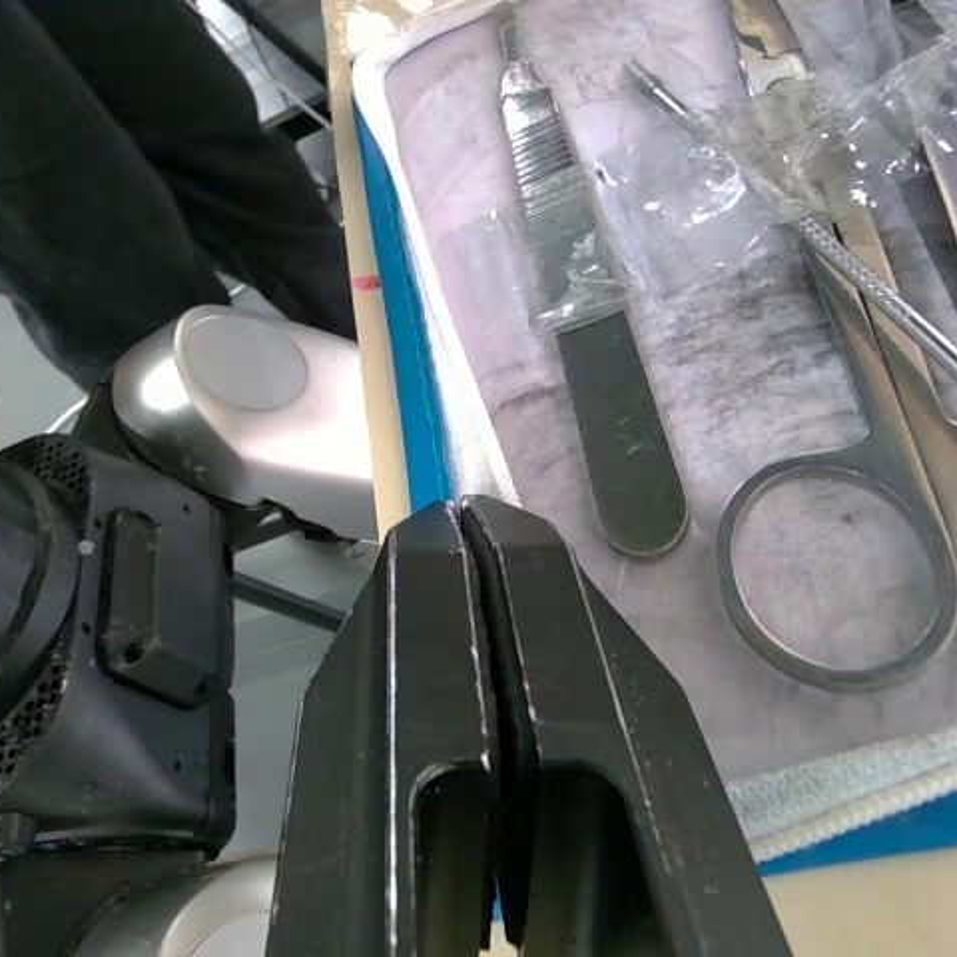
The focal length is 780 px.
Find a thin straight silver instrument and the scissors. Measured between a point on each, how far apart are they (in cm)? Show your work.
Thin straight silver instrument: pixel (638, 499), depth ≈ 10.4 cm
Scissors: pixel (884, 463), depth ≈ 9.3 cm
Offset across the image ≈ 2.7 cm
Depth offset = 10.4 - 9.3 = 1.1 cm
Distance = sqrt(offset across the image^2 + depth offset^2) = sqrt(2.7^2 + 1.1^2) = 2.9 cm
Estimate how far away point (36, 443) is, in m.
0.270
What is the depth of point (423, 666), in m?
0.064
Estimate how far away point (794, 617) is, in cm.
9.0
